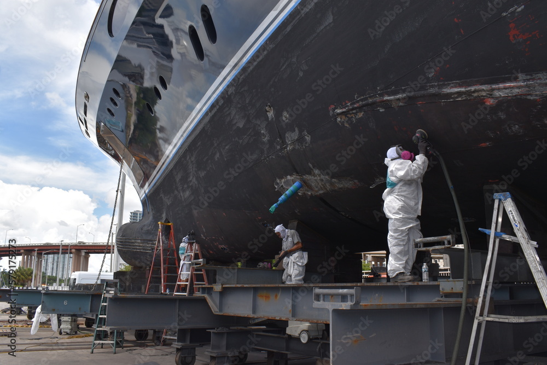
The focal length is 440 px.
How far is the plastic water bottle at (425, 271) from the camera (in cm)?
411.3
